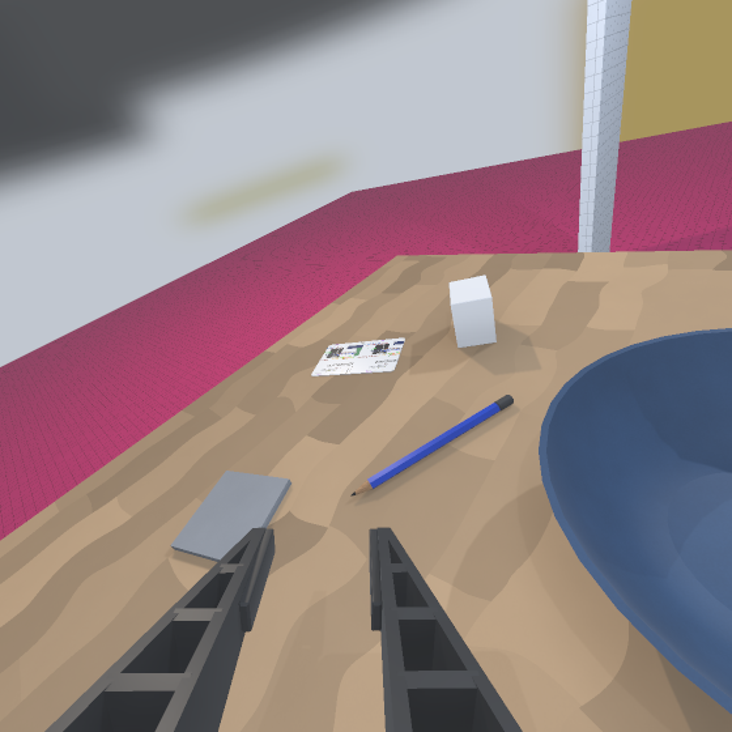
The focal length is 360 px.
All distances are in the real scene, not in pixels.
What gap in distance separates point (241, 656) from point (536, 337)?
28.8 centimetres

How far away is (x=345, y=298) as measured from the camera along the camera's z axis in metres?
0.487

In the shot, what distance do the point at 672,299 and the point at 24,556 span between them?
1.750 feet

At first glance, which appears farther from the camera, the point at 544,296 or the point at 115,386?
the point at 115,386

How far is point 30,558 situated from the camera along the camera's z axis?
259 millimetres

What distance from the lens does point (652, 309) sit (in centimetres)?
28.6

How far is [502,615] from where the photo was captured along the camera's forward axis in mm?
152

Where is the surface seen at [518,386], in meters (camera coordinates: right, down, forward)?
(0.110, 0.015, 0.259)

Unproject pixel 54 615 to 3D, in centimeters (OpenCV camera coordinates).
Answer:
(-18.7, 14.9, 21.5)

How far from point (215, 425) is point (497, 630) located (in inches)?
10.65

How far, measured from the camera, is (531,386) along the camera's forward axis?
0.839 ft

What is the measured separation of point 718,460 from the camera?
0.568 feet

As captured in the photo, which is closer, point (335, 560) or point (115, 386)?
point (335, 560)

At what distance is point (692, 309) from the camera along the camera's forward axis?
0.273 metres

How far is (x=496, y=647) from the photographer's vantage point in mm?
144

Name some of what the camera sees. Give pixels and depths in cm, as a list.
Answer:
- pencil [434,445]: 22.9 cm
- block [472,311]: 29.6 cm
- tile [232,514]: 23.3 cm
- card [360,357]: 35.2 cm

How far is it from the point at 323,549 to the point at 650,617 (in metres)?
0.144

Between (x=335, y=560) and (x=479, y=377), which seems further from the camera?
(x=479, y=377)
